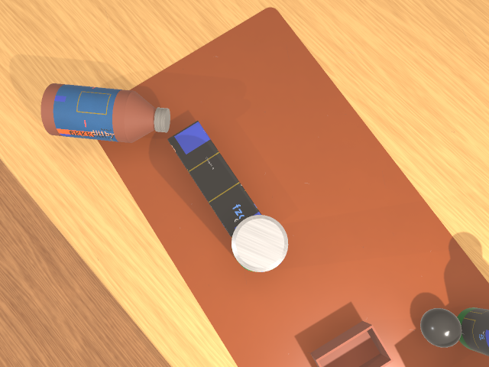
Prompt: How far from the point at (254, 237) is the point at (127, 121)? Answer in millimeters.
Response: 218 mm.

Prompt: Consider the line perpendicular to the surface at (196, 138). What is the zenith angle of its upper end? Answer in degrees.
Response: 0 degrees.

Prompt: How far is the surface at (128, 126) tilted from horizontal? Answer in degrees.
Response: 53 degrees.

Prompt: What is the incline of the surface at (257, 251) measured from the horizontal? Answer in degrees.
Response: 0 degrees.

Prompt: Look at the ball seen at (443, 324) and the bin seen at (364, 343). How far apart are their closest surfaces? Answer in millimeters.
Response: 49 mm.

